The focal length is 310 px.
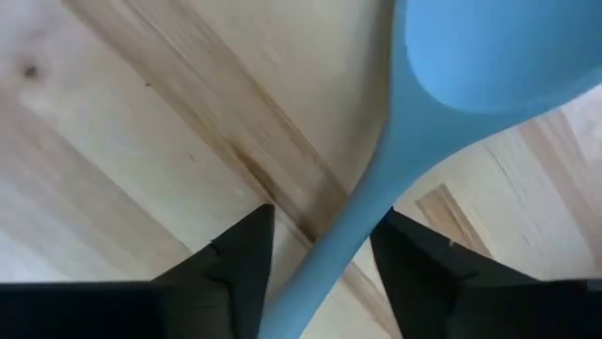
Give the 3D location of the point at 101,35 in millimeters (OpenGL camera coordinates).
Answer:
(-54, 36, -82)

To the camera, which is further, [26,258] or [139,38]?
[26,258]

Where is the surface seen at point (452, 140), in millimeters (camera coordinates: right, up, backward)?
(46, 8, -91)

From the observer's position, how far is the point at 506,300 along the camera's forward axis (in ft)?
0.148

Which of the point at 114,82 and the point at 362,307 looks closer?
the point at 114,82

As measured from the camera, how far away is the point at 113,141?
0.092 metres

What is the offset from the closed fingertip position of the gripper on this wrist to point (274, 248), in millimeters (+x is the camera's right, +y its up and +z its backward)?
(-19, -10, 1)

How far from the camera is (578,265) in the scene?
4.61 inches

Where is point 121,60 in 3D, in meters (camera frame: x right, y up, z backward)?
(-0.049, 0.030, -0.085)

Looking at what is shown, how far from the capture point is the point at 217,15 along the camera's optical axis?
81mm

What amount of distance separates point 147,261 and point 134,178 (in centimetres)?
3.2

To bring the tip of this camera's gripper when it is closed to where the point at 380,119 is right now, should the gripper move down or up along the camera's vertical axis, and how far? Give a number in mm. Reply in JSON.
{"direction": "up", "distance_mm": 33}

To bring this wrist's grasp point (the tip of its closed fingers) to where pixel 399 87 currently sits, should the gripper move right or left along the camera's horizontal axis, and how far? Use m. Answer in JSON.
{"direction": "right", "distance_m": 0.018}

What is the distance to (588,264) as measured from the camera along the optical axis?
0.117 metres

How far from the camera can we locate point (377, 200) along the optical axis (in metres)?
0.095

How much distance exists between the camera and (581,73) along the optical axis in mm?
88

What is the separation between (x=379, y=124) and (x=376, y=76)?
14mm

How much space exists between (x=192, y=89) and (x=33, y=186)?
62 mm

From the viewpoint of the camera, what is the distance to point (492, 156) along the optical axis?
0.101 meters

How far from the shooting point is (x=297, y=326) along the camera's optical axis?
0.366 feet

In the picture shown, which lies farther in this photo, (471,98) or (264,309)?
(264,309)

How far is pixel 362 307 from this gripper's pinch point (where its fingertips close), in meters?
0.040

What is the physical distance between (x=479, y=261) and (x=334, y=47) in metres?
0.064

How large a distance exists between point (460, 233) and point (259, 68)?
0.089 m
